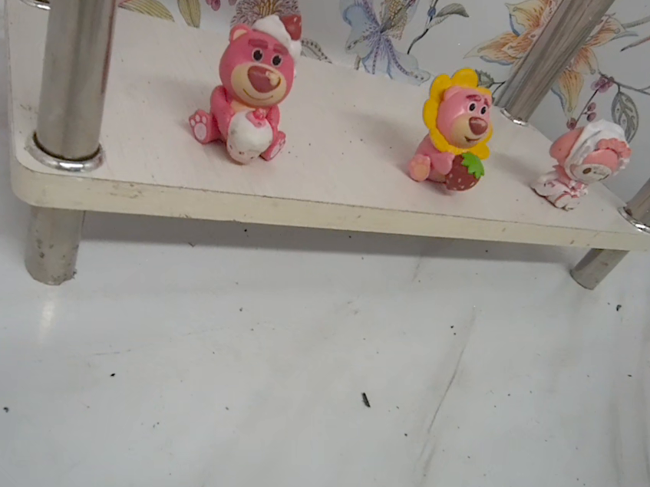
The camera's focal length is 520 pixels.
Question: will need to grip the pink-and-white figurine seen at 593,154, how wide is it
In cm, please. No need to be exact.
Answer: about 4 cm

